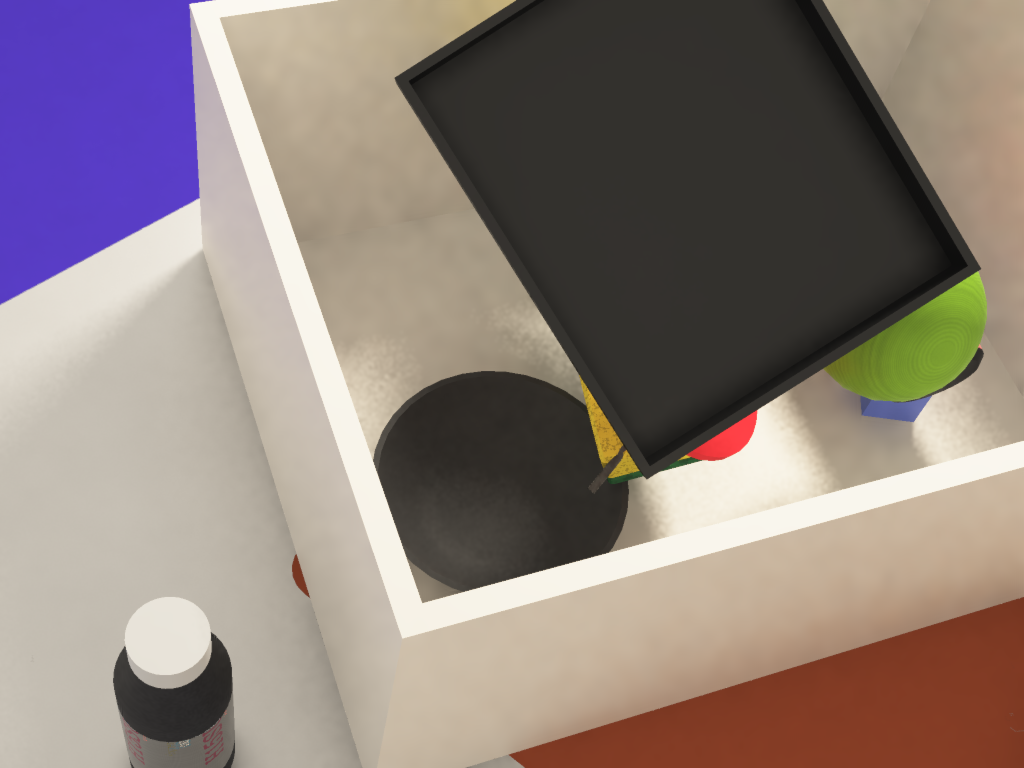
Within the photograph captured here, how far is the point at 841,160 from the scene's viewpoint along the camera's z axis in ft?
2.001

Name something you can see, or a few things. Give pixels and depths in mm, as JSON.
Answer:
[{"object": "tray", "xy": [688, 198], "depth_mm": 609}, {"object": "bowl", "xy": [496, 480], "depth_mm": 728}]

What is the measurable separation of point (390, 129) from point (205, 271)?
0.124m

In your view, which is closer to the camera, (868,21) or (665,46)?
(665,46)

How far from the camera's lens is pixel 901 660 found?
0.714 metres

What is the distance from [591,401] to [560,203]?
0.121m

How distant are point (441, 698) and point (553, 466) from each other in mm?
188

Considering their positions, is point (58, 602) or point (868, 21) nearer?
point (58, 602)

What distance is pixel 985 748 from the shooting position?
2.283 feet

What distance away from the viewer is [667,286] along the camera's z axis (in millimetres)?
612

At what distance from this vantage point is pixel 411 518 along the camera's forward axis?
0.703 metres

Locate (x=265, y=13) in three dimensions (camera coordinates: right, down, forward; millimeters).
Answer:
(-105, -158, 649)

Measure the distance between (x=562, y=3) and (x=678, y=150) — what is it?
74mm

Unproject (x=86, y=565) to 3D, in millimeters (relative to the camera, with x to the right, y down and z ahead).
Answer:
(-191, 82, 683)

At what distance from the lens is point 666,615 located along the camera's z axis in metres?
0.577

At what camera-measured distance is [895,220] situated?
61.3 centimetres

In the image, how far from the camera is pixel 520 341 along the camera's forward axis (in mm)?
778

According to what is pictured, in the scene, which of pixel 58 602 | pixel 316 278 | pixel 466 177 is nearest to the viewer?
pixel 466 177
